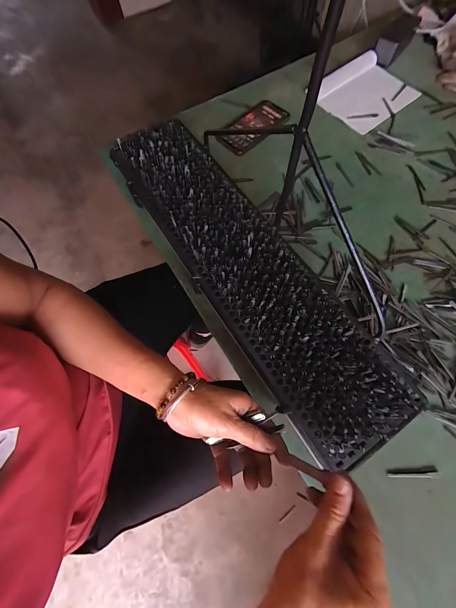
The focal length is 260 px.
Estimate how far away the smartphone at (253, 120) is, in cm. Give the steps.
Edge pixels: (224, 147), (279, 106)
Real size across the line of sight ≈ 14.4 cm
Size in the image = √((279 - 224)² + (147 - 106)²) = 69 px
Depth = focal length × real size / size in the image = 260 × 14.4 / 69 = 54.3 cm
